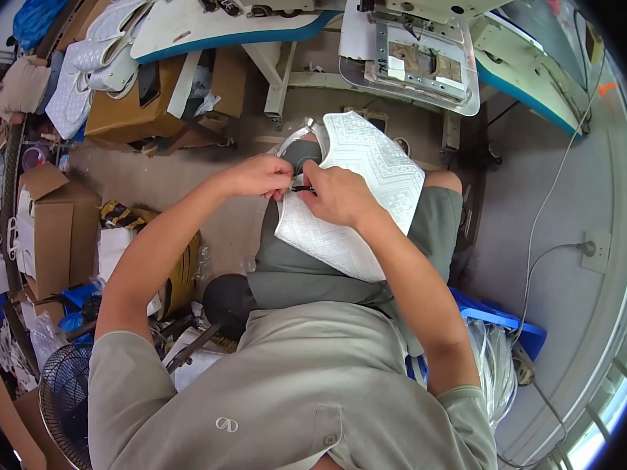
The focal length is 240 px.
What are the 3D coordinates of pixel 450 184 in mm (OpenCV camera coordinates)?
(326, -121, 503)

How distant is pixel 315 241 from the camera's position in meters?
0.42

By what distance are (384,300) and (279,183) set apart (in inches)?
10.75

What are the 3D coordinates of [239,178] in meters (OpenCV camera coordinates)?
(-0.111, -0.087, 0.354)

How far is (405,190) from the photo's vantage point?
1.569 feet

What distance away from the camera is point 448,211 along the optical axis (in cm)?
45.9

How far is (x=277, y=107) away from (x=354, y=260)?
758 mm

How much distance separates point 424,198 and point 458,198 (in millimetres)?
92

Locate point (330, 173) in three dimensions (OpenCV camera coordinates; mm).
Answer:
(27, -93, 360)

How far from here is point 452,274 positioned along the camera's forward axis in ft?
2.81

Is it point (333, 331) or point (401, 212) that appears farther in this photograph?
point (401, 212)

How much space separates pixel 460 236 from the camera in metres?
0.95

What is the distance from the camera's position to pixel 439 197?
46.7 cm

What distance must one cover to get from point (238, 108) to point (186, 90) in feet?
1.16

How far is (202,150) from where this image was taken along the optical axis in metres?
1.11

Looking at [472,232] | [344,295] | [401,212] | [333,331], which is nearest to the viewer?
[333,331]

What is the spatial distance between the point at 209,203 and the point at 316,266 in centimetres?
21.6

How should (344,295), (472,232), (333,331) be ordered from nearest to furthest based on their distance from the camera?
1. (333,331)
2. (344,295)
3. (472,232)

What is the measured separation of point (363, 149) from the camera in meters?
0.48

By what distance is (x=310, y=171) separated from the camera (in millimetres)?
375

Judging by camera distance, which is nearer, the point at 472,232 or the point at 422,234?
the point at 422,234

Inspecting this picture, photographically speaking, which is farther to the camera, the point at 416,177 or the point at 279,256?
the point at 416,177

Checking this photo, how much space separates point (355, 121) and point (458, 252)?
71.4cm
